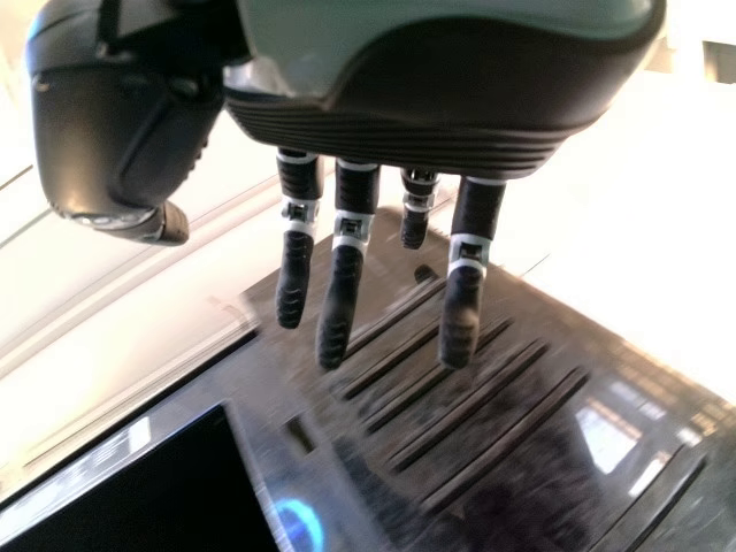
Query: So how far away from us is the spot at pixel (581, 488) in this picture? Answer in a sentence.
Result: The spot at pixel (581, 488) sits 9.2 centimetres from the camera.
Query: The spot at pixel (395, 396) and the spot at pixel (383, 315): which one is nearer to the camera? Answer in a sentence.
Result: Between the spot at pixel (395, 396) and the spot at pixel (383, 315), the one that comes first in depth is the spot at pixel (395, 396).
Query: How far is the spot at pixel (539, 355) from where the picture was taken? Answer in a sentence.
Result: In this image, the depth of the spot at pixel (539, 355) is roughly 13.2 centimetres.
Query: What distance separates the spot at pixel (498, 330) from the camera? Answer in a sentence.
Result: Looking through the camera, the spot at pixel (498, 330) is about 14.6 centimetres away.
Query: Tell which is farther away: the spot at pixel (373, 460) or the spot at pixel (648, 488). Answer in a sentence.
Result: Checking the spot at pixel (373, 460) against the spot at pixel (648, 488), the farther from the camera turns out to be the spot at pixel (373, 460).
Query: I need the actual distance from the spot at pixel (581, 488) to the spot at pixel (498, 330), not the on-screen one. Answer in a sentence.
Result: The direct distance between the spot at pixel (581, 488) and the spot at pixel (498, 330) works out to 6.4 centimetres.
